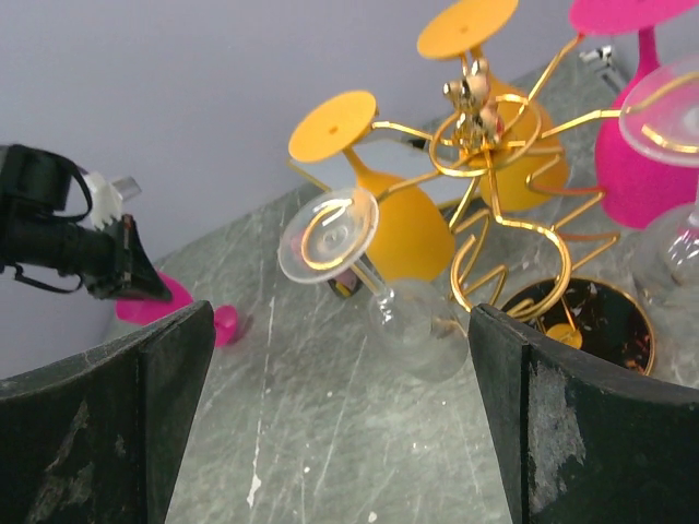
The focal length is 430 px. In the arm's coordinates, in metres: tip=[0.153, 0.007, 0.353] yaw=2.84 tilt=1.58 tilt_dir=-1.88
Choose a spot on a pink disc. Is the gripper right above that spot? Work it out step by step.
Pink disc: at (605, 19)
Where the gripper would land: (553, 495)
Gap right in the image ≈ 0.138 m
Gap up in the image ≈ 0.174 m
Image right, in the arm's axes = (cos(yaw), sin(yaw)) = (cos(2.84), sin(2.84)) = (-0.955, 0.297)
Image up, in the arm's axes = (-sin(yaw), cos(yaw)) = (-0.297, -0.955)
Move = gap right · image right + gap up · image up = 0.138 · (-0.955, 0.297) + 0.174 · (-0.297, -0.955) = (-0.183, -0.125) m
Goal = tip + move = (0.153, 0.007) + (-0.183, -0.125) = (-0.030, -0.118) m
Length of the move = √((-0.183)² + (-0.125)²) = 0.222 m
Lined up (within 0.02 m)? 0.222 ≥ 0.02, so no
